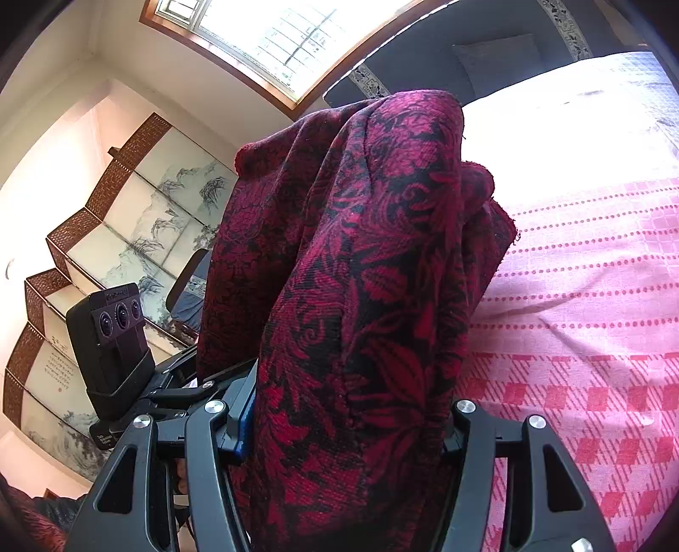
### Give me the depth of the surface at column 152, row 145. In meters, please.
1.52

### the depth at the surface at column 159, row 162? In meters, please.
1.58

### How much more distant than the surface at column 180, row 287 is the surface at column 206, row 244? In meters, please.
0.40

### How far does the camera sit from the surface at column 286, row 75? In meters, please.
1.38

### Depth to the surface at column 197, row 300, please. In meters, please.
1.51

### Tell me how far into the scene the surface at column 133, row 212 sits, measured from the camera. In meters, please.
1.55

